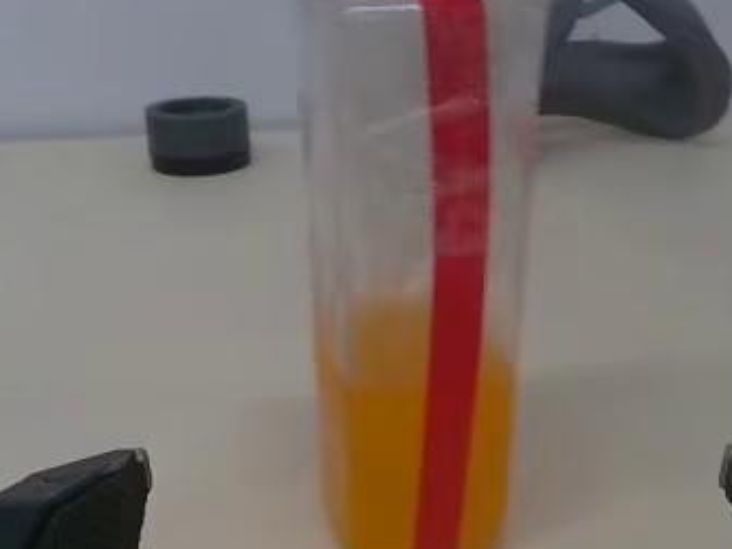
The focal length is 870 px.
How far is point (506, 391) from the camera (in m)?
0.212
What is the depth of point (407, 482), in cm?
21.5
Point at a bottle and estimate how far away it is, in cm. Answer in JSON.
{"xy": [423, 51], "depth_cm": 17.0}
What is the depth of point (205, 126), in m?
0.524
